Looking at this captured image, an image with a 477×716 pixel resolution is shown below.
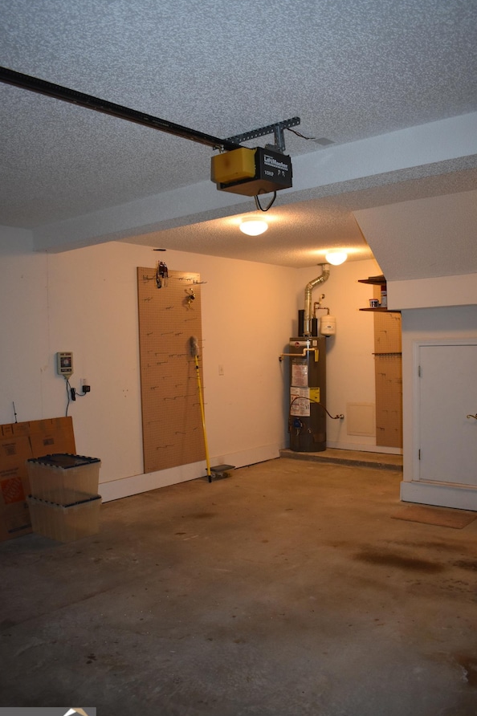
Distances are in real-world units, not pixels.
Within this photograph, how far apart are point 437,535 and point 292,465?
3.19m

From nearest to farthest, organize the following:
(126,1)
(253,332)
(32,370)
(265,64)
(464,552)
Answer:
(126,1), (265,64), (464,552), (32,370), (253,332)

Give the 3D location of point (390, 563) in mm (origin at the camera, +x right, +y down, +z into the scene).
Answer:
(1094, 1481, 4285)

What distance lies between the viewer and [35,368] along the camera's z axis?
567 centimetres

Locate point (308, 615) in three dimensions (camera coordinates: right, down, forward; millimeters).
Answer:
(414, 1517, 3510)

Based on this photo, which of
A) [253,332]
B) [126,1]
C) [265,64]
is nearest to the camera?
[126,1]

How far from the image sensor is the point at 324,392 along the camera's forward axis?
28.0 feet

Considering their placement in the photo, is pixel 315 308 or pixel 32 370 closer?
pixel 32 370

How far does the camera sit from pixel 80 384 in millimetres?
6036

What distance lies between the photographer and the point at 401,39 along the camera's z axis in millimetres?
2309

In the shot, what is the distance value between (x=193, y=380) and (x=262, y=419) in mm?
1529

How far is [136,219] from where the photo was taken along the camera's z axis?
4.77 m

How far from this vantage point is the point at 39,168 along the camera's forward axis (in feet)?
12.6

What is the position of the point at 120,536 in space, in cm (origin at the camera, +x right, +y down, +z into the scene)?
(-100, 151, 503)

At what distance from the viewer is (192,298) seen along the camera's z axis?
23.4ft

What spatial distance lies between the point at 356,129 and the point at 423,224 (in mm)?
1710

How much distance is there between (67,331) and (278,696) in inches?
163

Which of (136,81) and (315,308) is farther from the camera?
(315,308)

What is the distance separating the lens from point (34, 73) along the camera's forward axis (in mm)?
2570

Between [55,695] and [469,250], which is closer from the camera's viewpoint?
[55,695]

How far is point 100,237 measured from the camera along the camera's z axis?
5120mm

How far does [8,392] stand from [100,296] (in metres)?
1.40

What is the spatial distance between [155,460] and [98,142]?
4077 mm
